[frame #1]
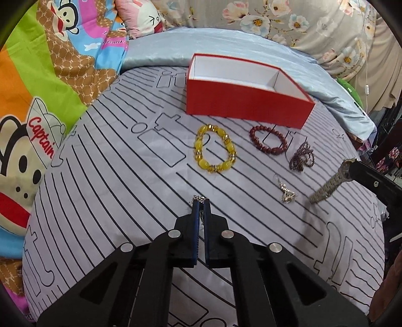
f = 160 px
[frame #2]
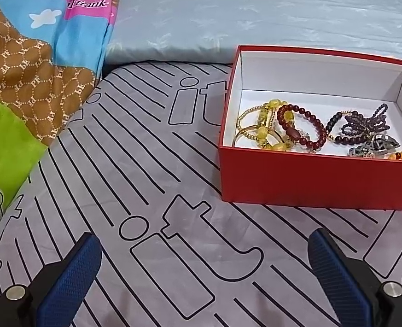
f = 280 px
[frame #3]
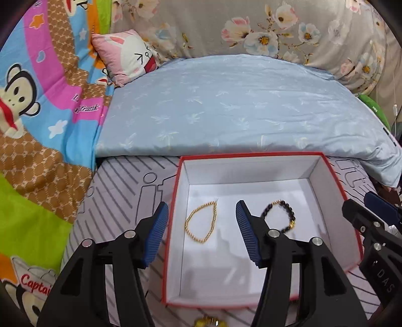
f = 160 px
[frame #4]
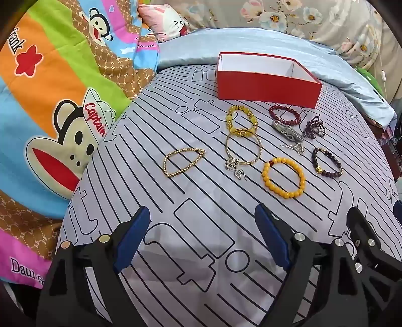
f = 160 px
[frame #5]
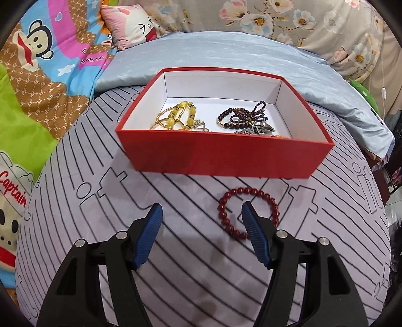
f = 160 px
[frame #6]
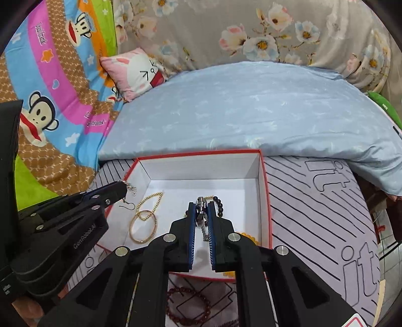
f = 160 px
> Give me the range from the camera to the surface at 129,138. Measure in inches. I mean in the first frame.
8.1 in
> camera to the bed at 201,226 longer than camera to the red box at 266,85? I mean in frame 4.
nope
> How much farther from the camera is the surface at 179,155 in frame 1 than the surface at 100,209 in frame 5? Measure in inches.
2.0 in
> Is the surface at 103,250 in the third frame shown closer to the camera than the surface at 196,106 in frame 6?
yep
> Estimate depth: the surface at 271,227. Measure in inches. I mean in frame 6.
5.5 in
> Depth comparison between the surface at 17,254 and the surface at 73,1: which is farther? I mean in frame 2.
the surface at 73,1
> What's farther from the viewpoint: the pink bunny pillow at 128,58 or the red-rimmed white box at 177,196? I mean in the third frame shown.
the pink bunny pillow
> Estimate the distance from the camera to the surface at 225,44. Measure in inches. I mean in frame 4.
20.6 in
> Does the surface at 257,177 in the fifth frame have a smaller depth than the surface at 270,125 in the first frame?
yep
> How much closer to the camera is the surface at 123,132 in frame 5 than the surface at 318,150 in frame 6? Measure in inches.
4.8 in
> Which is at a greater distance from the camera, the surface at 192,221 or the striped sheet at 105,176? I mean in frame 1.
the striped sheet at 105,176
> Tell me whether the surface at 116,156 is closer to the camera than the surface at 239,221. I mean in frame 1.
nope
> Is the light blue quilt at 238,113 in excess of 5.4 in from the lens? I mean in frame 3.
yep
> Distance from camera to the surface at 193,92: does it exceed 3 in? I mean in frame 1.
yep
